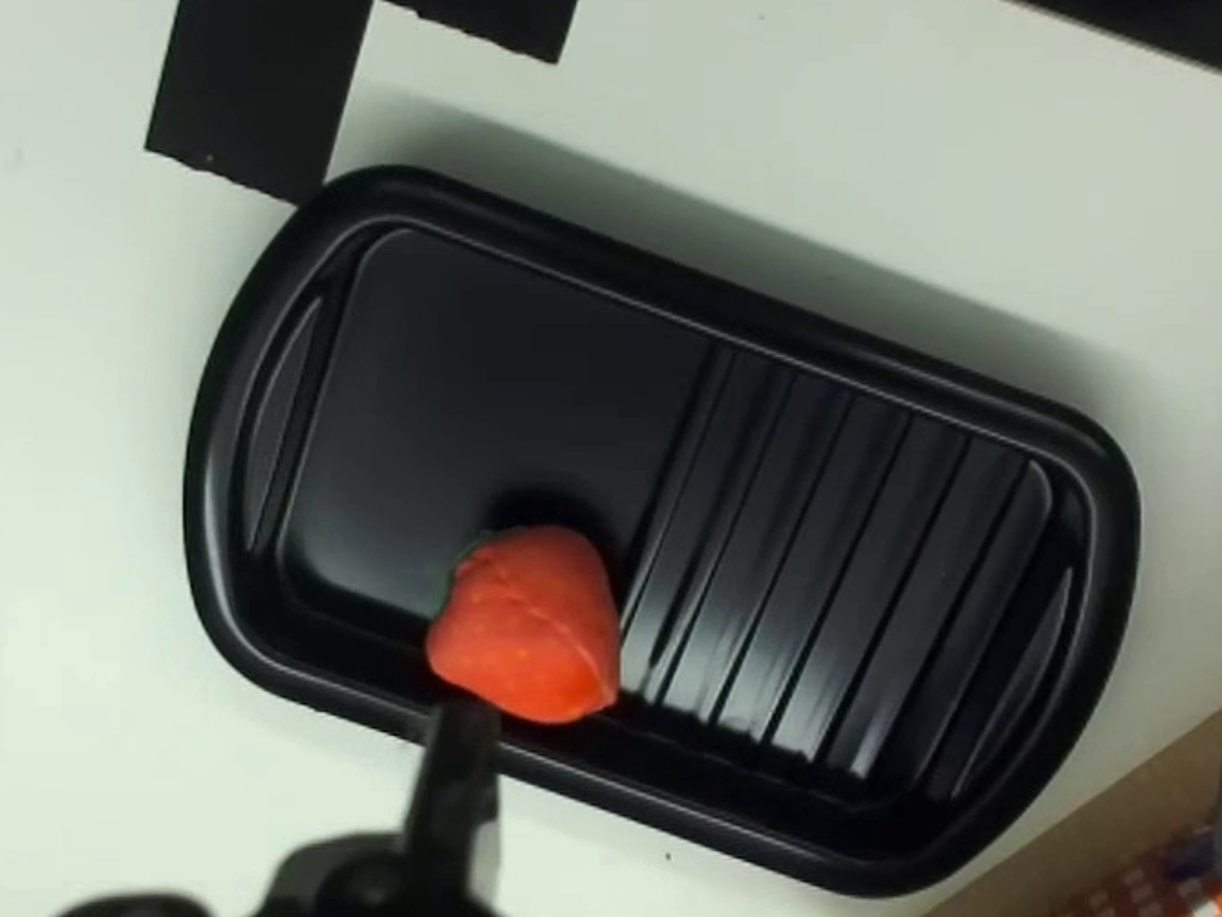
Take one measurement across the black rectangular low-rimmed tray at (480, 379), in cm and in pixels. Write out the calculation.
Physical span ≈ 26.2 cm
Edge pixels: (201, 376), (1095, 708)
Span in the image = √((1095 - 201)² + (708 - 376)²) = 954 px
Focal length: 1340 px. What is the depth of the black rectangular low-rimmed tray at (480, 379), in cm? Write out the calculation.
Depth = focal length × physical span / span in the image = 1340 × 26.2 / 954 = 36.8 cm
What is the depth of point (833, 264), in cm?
36.5
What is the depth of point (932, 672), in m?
0.40
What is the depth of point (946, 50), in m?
0.35
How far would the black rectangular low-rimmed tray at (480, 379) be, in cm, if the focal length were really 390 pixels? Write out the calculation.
Depth = focal length × physical span / span in the image = 390 × 26.2 / 954 = 10.7 cm
